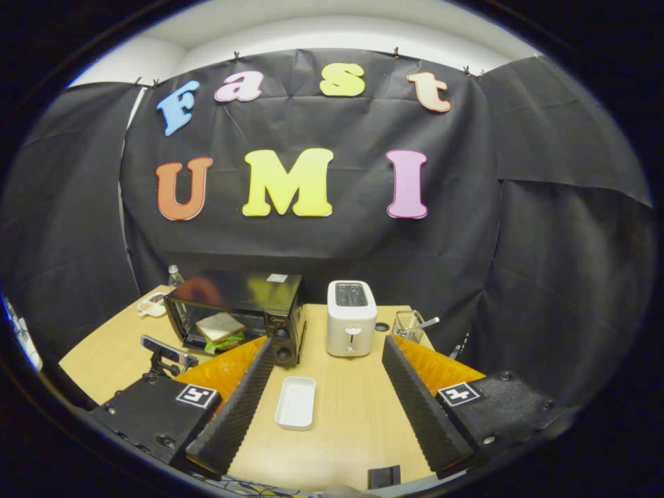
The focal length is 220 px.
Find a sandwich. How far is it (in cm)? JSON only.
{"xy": [220, 327], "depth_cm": 51.5}
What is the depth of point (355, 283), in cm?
62.6
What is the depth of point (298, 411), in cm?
33.4
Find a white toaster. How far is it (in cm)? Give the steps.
Location: (348, 296)
Edges: (328, 318), (376, 318)
Size in the image = 376 - 328 = 48 px
Real size ~ 11.2 cm
Distance = focal length * real size / size in the image = 220 * 11.2 / 48 = 51.3 cm
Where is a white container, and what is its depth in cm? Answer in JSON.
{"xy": [293, 416], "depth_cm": 32.0}
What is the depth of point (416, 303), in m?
0.84
